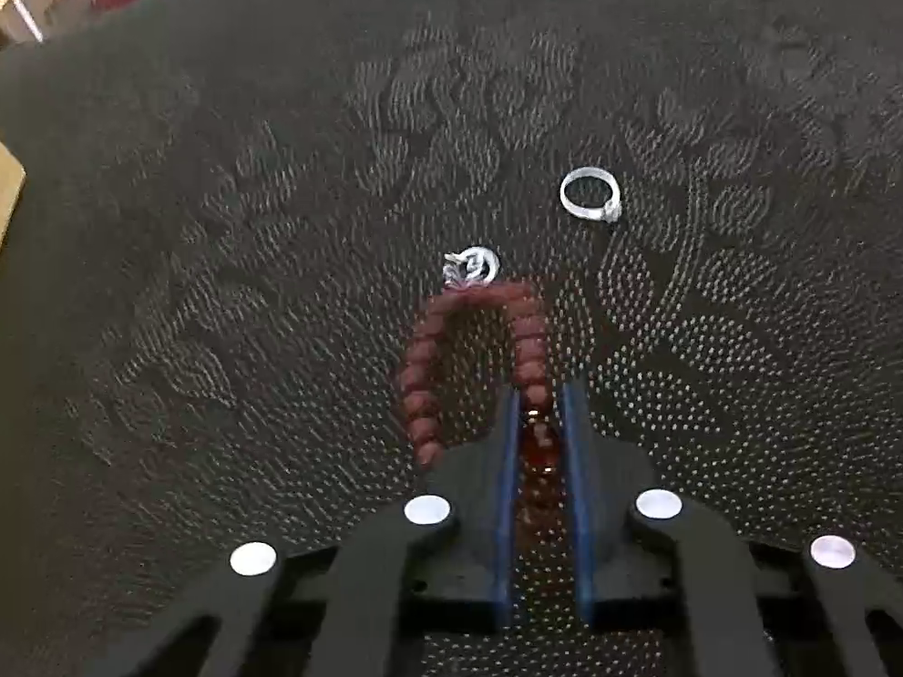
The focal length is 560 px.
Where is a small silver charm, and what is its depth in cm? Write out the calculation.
Location: (472, 268)
Edges: (442, 270), (500, 262)
Apparent size = √((500 - 442)² + (270 - 262)²) = 59 px
Actual size ≈ 1.8 cm
Depth = focal length · actual size / apparent size = 560 · 1.8 / 59 = 17.1 cm
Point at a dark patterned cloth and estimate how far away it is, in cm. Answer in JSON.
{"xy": [258, 261], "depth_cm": 17.5}
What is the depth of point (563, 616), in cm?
12.2
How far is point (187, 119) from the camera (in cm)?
21.2
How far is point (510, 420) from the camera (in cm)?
10.8
